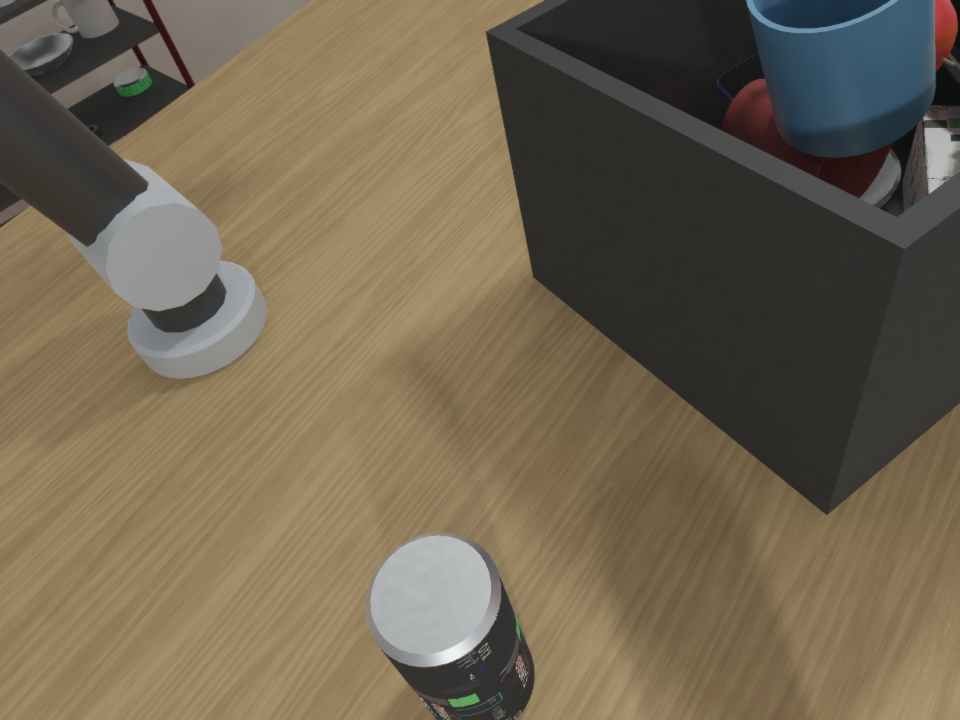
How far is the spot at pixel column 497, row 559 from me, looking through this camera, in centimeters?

50.1 centimetres

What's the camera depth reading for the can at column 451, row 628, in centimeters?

35.0 centimetres

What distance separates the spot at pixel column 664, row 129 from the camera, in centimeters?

40.1 centimetres

